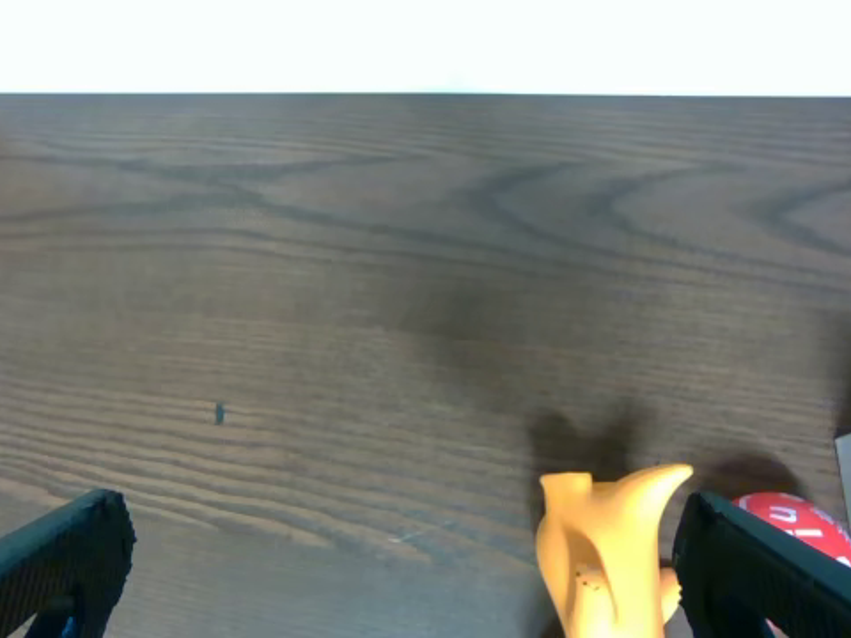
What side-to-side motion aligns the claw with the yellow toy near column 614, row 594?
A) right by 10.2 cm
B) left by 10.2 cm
A
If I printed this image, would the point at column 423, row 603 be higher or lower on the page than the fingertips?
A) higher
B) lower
B
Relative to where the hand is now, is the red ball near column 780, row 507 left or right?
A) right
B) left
A
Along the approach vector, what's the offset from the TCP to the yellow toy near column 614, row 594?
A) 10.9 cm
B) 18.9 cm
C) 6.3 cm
A
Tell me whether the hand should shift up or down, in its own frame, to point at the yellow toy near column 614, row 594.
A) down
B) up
A
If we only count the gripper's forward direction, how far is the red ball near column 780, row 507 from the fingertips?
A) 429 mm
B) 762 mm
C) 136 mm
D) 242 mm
C
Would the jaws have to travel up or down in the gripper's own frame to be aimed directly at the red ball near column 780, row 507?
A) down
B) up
A
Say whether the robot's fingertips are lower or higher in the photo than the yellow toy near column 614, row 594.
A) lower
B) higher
B
